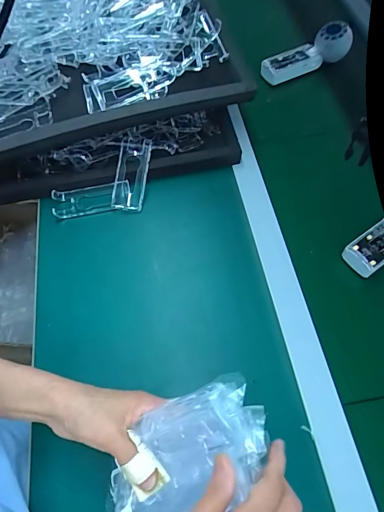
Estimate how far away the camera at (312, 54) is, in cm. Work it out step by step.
Edges: (264, 80), (351, 29)
True size: about 17.6 cm
Apparent size = sqrt((351 - 264)^2 + (80 - 29)^2) = 101 px
Focal length: about 350 px
Distance from the camera = focal length * true size / apparent size = 350 * 17.6 / 101 = 61.0 cm
